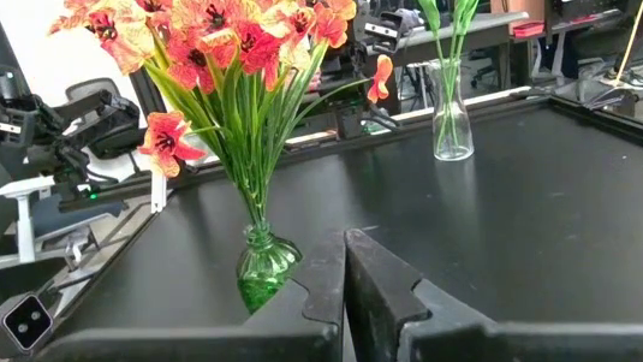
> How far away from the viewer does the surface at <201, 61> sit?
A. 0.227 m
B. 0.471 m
A
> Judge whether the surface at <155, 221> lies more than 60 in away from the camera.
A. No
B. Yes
A
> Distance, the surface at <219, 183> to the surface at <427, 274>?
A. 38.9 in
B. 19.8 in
B
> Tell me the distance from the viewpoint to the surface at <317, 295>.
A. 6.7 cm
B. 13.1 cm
A
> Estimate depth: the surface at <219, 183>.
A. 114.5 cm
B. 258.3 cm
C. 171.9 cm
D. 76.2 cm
D
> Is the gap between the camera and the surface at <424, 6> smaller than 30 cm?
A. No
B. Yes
A
